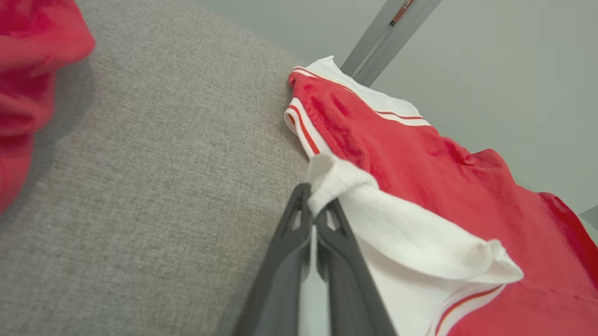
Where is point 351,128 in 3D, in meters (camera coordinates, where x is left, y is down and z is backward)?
(-0.035, -0.026, -0.195)

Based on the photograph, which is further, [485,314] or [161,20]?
[161,20]

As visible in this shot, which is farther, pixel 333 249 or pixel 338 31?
pixel 338 31

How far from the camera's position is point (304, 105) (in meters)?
0.19

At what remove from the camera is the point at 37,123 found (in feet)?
0.30

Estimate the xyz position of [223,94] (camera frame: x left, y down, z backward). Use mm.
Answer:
(46, -46, -185)

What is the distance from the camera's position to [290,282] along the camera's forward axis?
6.7cm

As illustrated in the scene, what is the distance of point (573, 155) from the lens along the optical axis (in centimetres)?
76.7

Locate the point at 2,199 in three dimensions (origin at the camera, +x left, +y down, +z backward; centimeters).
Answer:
(8.8, 1.0, -8.5)

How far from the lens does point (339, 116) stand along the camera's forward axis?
0.626 feet

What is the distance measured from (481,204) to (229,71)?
0.775ft

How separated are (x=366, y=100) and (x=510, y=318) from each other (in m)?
0.20

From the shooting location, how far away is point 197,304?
0.342 feet

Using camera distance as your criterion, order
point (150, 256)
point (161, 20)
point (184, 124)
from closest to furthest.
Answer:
point (150, 256) < point (184, 124) < point (161, 20)

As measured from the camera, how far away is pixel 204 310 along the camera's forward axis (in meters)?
0.10

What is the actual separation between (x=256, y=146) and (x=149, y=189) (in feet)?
0.21

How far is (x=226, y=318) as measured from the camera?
0.11m

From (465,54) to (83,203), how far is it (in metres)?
0.67

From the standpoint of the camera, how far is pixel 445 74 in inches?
24.18

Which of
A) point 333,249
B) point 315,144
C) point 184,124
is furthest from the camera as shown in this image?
point 315,144

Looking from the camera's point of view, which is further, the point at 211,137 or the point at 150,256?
the point at 211,137

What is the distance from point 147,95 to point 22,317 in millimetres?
109
